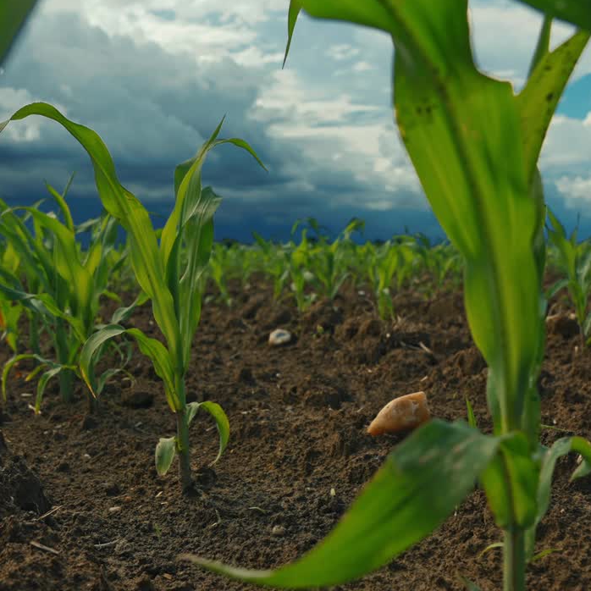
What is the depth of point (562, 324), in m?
3.09
